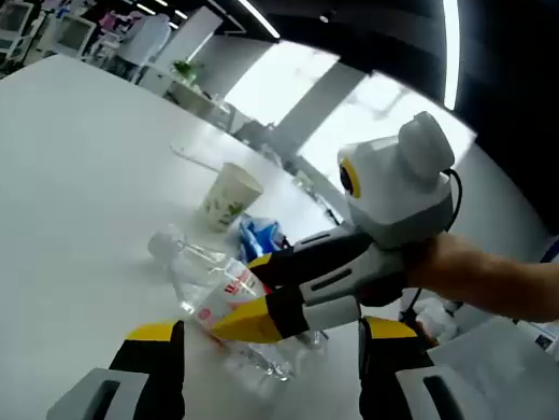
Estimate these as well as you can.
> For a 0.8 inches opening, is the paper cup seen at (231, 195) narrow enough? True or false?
false
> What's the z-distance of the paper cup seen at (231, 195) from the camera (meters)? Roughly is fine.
The paper cup seen at (231, 195) sits about 0.28 meters away.
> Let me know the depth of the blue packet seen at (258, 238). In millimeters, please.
Its depth is about 322 millimeters.
